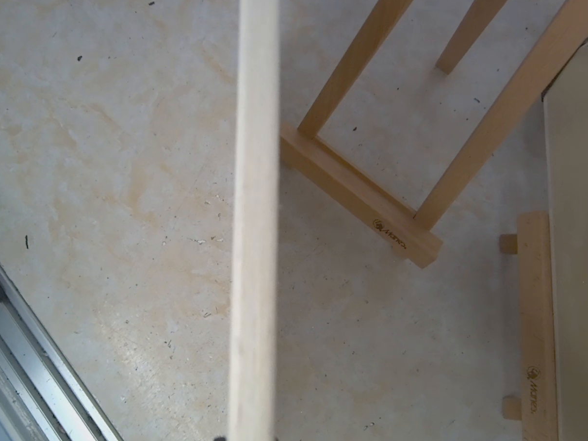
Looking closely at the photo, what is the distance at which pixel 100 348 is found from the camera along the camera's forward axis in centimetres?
31.3

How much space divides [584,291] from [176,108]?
0.424m

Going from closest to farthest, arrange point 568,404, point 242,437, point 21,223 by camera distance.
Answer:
point 242,437 < point 568,404 < point 21,223

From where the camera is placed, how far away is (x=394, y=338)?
344 mm

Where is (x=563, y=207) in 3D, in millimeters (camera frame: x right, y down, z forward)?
(233, -8, 327)

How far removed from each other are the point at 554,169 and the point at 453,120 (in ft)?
0.352

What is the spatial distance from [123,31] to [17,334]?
0.357 metres

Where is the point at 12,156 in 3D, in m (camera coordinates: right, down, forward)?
(-0.336, -0.072, 0.353)

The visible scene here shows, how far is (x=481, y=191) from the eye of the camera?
39.0 cm

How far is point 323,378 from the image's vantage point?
0.328 m

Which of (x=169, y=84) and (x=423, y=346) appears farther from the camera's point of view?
(x=169, y=84)

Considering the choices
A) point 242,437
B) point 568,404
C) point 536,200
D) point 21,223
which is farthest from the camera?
point 536,200

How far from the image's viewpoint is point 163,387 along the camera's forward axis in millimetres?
311

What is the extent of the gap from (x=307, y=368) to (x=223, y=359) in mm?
88

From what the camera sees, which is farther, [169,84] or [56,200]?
[169,84]

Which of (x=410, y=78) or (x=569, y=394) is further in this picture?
(x=410, y=78)

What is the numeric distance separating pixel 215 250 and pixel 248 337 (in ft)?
0.975

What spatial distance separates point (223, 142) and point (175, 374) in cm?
24.6

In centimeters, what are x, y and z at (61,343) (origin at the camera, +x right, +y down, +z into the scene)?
(-25.3, 12.4, 31.0)

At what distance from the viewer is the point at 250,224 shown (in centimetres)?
6.8

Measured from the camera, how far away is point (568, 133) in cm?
33.8

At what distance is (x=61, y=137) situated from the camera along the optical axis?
0.364m

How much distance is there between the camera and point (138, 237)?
0.345 meters
